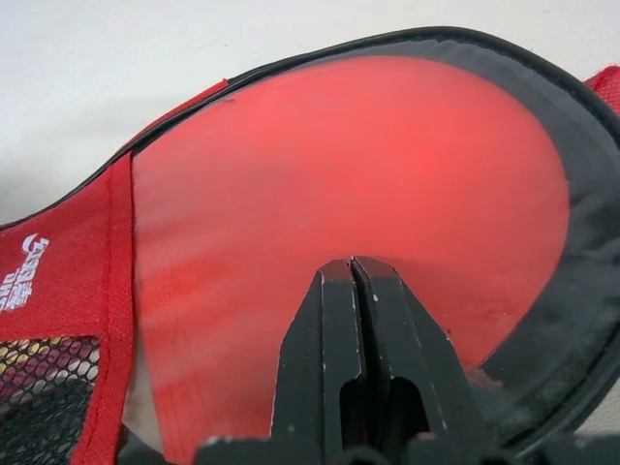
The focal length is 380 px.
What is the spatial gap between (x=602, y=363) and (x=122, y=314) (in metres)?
0.133

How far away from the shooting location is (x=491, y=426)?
7.6 centimetres

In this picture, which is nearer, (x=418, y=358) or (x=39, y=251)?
(x=418, y=358)

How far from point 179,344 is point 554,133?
0.429 feet

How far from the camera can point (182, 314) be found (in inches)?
4.81

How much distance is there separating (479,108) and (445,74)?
0.023 meters

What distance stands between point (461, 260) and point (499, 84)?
6.9 cm

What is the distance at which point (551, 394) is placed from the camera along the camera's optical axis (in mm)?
82

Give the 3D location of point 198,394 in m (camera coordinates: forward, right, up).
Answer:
(0.106, -0.029, -0.045)

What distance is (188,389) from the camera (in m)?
0.108

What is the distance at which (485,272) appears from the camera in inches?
3.95

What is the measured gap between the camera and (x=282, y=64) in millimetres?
170

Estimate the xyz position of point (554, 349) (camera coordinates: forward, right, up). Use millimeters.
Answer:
(87, 58, -27)

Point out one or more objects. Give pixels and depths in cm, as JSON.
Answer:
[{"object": "red panel", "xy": [59, 281], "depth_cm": 13.9}, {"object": "table tennis paddle", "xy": [368, 165], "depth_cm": 12.8}]

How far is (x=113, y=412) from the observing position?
111mm

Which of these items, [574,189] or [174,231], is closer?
[574,189]

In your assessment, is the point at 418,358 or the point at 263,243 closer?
the point at 418,358

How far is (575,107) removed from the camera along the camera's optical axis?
0.112 meters
